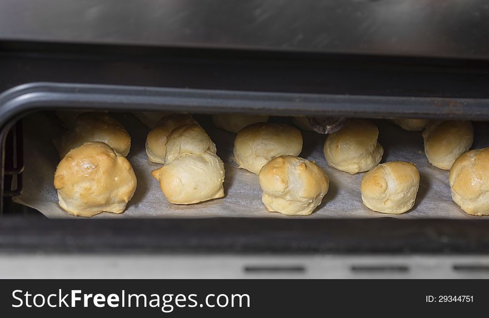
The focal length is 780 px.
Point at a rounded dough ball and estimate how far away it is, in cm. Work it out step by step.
Location: (94, 180)
Edge pixels: (54, 182), (135, 179)
Size in pixels = sqrt((135 - 54)**2 + (182 - 179)**2) = 81 px
Physical size ~ 6.5 cm
Depth = focal length * physical size / size in pixels = 780 * 6.5 / 81 = 62.6 cm
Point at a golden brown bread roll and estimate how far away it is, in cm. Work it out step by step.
Location: (190, 167)
Edge pixels: (187, 124), (193, 203)
Size in pixels = sqrt((193 - 187)**2 + (203 - 124)**2) = 79 px
Physical size ~ 6.7 cm
Depth = focal length * physical size / size in pixels = 780 * 6.7 / 79 = 66.2 cm
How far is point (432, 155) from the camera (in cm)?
73.2
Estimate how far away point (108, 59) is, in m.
0.529
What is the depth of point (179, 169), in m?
0.651
